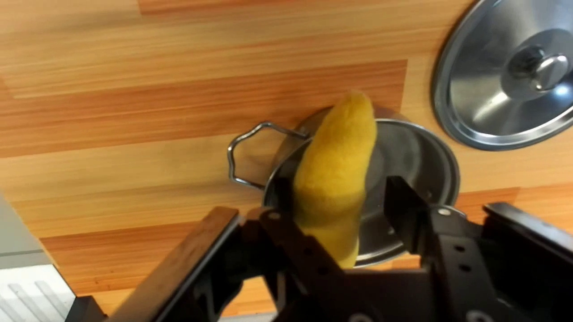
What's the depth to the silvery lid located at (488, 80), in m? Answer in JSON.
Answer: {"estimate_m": 0.162}
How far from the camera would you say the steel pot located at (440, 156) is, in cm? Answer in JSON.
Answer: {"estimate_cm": 17.4}
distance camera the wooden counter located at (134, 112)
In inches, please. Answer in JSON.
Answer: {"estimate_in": 6.4}
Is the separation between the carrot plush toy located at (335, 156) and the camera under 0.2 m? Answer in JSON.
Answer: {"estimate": true}
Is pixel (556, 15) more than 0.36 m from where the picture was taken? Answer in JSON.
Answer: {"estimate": false}
